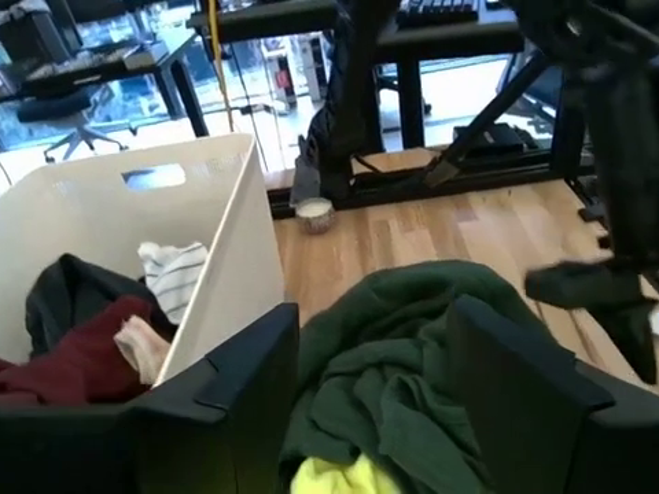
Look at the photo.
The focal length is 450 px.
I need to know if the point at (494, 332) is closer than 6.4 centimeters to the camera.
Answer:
no
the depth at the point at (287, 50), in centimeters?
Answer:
328.2
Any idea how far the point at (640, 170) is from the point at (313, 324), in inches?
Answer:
10.8
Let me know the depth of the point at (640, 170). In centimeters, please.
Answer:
28.7
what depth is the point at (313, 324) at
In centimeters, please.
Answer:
40.8
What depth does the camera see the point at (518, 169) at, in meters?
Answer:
0.761
